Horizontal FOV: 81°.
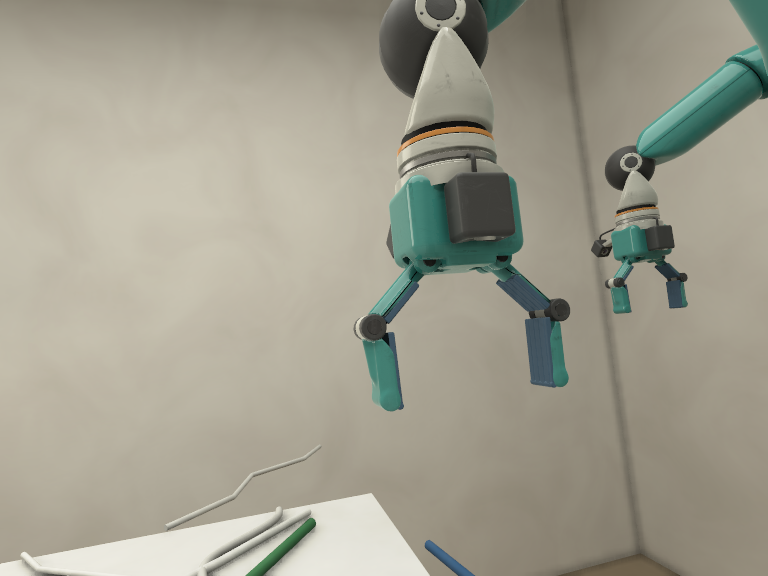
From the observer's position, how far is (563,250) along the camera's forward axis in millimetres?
2000

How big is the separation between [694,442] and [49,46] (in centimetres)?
268.3

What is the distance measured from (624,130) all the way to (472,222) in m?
1.96

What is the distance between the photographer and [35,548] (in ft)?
4.57

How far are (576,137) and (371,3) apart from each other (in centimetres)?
108.5

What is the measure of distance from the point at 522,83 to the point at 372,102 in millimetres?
723

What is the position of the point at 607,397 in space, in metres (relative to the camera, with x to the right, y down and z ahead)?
(0.973, 0.476, 1.967)

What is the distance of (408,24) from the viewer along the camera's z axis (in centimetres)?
27.1

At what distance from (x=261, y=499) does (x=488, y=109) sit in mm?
1622

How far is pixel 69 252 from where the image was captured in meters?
1.51

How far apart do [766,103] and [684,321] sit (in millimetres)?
735

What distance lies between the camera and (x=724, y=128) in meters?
1.46

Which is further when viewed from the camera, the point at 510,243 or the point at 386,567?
the point at 386,567

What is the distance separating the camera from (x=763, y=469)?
141.2cm

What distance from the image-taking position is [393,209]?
0.953 feet

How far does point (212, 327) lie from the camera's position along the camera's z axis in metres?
1.60

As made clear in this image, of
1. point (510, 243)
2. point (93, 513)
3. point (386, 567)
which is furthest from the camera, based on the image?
point (93, 513)

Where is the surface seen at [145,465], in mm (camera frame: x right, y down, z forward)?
(-789, 587, 1495)

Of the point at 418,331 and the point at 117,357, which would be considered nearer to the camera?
the point at 117,357

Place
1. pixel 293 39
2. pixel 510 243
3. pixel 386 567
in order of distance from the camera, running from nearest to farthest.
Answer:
pixel 510 243 < pixel 386 567 < pixel 293 39

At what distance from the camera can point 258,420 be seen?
1.60 m

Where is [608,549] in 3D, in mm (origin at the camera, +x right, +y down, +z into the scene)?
(934, 1088, 1881)

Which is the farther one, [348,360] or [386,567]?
[348,360]
